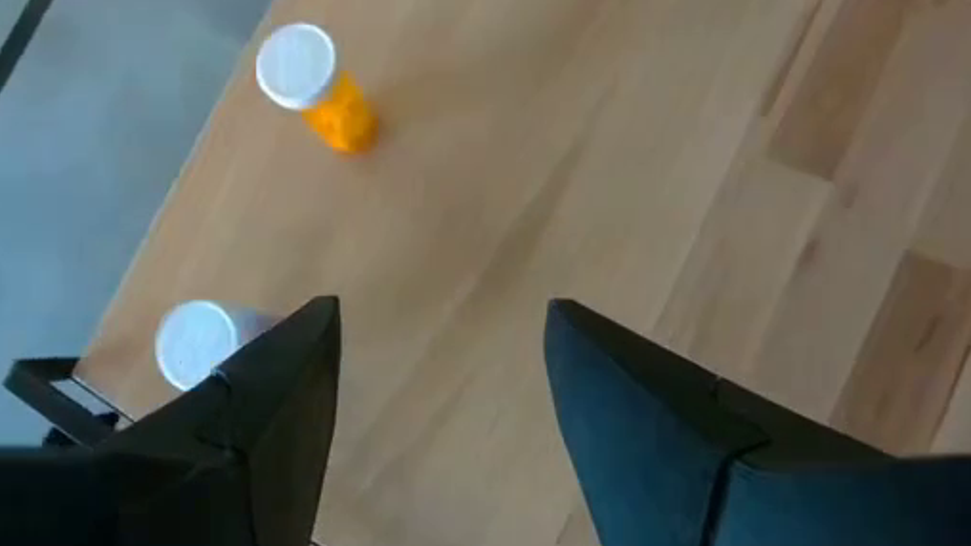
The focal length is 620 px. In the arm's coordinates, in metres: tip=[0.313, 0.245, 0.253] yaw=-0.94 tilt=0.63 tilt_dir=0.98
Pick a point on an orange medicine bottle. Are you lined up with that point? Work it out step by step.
Orange medicine bottle: at (306, 84)
Going straight down, the gripper lands at: (508, 349)
Offset right in the picture ~ -0.054 m
Offset up in the picture ~ 0.079 m
Picture right, in the arm's axes = (cos(yaw), sin(yaw)) = (cos(-0.94), sin(-0.94)) = (0.590, -0.808)
Picture up, in the arm's axes = (-sin(yaw), cos(yaw)) = (0.808, 0.590)
Move = offset right * picture right + offset up * picture up = -0.054 * (0.590, -0.808) + 0.079 * (0.808, 0.590) = (0.032, 0.090) m
Target = tip + move = (0.313, 0.245) + (0.032, 0.090) = (0.345, 0.335) m
Length of the move = sqrt(0.032**2 + 0.090**2) = 0.096 m
Lined up (within 0.02 m)? 0.096 >= 0.02, so no
